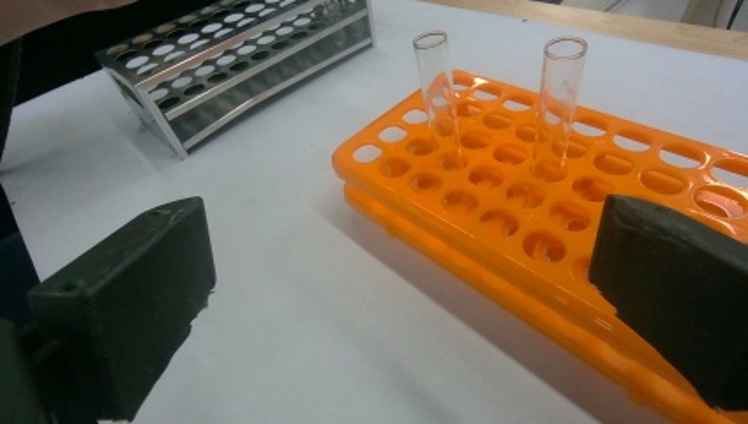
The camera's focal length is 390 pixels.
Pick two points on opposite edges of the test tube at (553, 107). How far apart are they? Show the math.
Actual size ~ 1.4 cm
Edge pixels: (540, 105), (573, 111)
Size in pixels = sqrt((573 - 540)**2 + (111 - 105)**2) = 34 px
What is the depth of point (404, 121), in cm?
24.4
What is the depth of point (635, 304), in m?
0.08
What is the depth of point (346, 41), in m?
0.41
